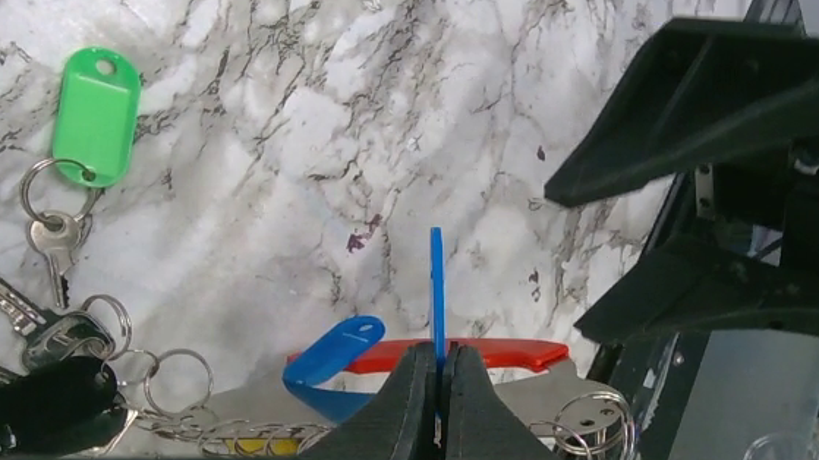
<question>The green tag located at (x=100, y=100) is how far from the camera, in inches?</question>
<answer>7.6 in</answer>
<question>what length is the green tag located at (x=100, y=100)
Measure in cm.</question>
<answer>4.8 cm</answer>
